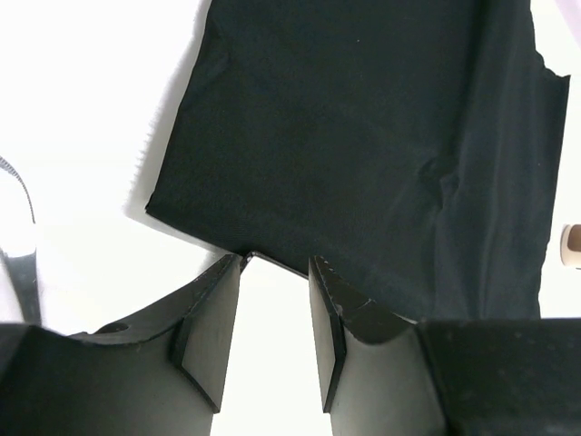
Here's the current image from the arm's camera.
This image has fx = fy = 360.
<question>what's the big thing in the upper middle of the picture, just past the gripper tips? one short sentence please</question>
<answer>it's a piece of black cloth.</answer>
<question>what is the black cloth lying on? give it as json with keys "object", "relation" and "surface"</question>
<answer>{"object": "black cloth", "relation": "on", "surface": "white surface"}</answer>
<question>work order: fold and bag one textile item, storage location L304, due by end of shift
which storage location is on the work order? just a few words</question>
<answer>location L304</answer>
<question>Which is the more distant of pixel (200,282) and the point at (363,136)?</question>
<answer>The point at (363,136).</answer>
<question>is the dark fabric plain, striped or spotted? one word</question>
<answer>plain</answer>
